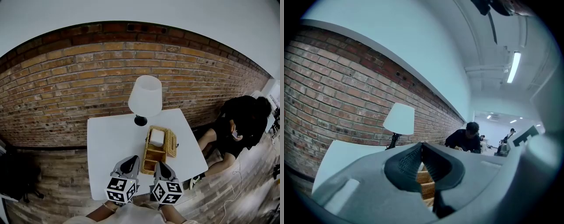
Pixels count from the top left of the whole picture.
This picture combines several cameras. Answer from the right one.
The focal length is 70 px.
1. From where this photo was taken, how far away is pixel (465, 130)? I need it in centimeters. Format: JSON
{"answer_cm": 100}
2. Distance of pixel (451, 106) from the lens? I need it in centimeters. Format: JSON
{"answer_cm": 118}
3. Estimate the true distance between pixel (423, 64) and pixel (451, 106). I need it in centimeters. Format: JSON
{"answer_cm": 90}
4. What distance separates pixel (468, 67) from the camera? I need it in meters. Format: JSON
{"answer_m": 1.54}
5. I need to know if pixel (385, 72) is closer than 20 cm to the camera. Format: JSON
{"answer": false}
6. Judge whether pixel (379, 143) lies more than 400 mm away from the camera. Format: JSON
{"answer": true}
